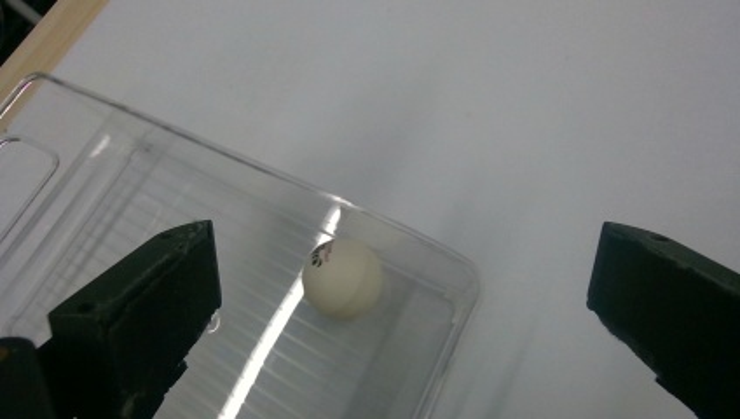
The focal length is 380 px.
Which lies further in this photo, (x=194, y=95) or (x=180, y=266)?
(x=194, y=95)

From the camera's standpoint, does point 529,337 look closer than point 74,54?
Yes

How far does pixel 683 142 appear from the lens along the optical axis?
215 millimetres

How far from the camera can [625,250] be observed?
8.0 centimetres

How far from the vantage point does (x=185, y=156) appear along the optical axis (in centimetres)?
27.1

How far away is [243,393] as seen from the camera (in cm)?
21.2

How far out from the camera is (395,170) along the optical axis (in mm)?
241

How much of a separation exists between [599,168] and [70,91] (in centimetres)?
40.3

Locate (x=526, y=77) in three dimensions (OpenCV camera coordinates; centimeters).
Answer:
(10.1, -8.6, 24.5)

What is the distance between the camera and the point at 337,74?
0.272 meters

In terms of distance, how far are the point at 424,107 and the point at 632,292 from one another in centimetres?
19.4

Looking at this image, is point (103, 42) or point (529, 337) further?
point (103, 42)

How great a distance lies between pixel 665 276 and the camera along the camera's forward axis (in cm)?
7.1

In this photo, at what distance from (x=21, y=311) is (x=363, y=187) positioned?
24.6 centimetres

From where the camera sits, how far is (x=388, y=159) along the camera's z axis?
24.4 centimetres

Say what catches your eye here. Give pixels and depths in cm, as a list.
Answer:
- ball (342, 278): 17.8 cm
- curved tray wall (411, 240): 22.5 cm

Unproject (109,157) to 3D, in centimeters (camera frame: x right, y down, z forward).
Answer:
(-19.7, -3.9, 28.3)

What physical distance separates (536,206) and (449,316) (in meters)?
0.081
